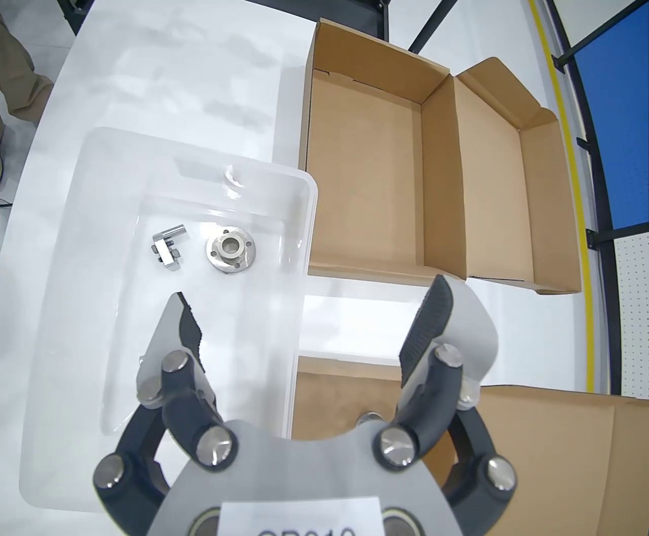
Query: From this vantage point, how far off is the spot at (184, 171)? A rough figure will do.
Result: 26 cm
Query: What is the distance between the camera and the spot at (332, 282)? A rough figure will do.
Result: 33 cm
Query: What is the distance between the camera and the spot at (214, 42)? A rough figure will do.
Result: 32 cm
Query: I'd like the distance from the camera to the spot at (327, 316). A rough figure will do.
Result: 32 cm
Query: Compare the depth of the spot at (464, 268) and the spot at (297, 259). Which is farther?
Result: The spot at (464, 268)
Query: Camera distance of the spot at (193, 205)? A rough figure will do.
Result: 29 cm
